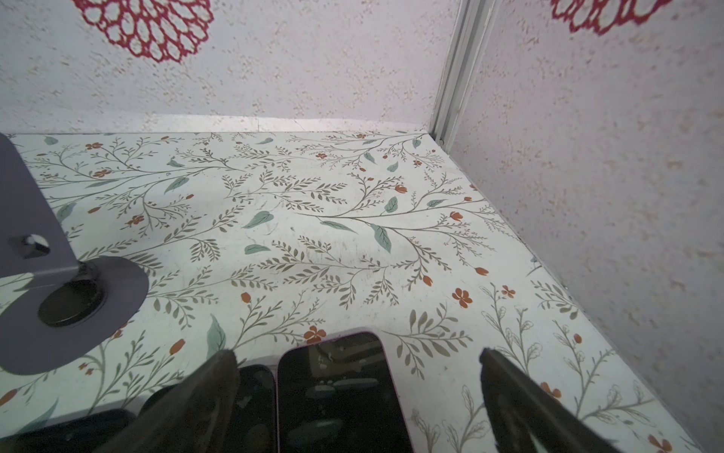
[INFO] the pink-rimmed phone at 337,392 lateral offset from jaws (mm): left by 12
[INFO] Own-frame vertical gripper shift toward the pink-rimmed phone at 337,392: down
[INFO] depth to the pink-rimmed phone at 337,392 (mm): 153
